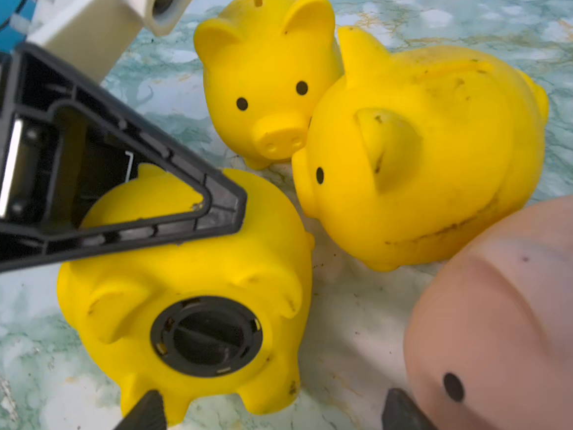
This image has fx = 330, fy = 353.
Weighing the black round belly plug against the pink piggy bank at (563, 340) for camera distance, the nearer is the pink piggy bank.
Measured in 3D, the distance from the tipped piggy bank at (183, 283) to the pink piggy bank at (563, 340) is 11 centimetres.
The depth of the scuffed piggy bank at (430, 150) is 13 centimetres.
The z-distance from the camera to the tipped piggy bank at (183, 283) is 12 centimetres.
